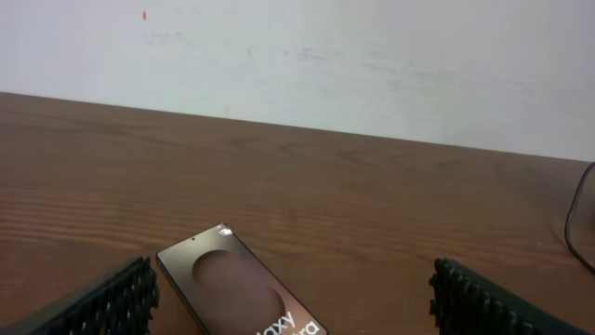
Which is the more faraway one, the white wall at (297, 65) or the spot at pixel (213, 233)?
the white wall at (297, 65)
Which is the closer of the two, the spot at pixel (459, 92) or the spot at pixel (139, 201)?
the spot at pixel (139, 201)
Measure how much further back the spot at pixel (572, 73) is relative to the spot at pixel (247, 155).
148 mm
